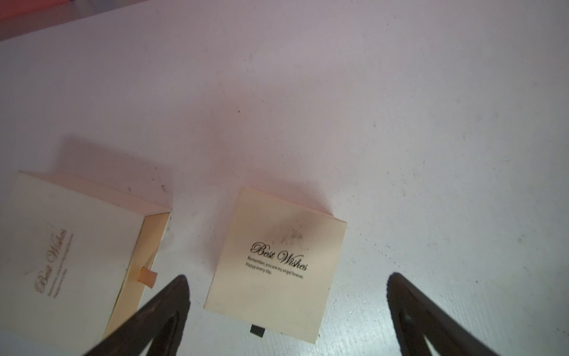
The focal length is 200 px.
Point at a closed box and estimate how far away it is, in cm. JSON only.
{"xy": [274, 265], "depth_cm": 13.5}
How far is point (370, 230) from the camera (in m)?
0.172
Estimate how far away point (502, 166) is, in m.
0.179
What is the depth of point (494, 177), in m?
0.178
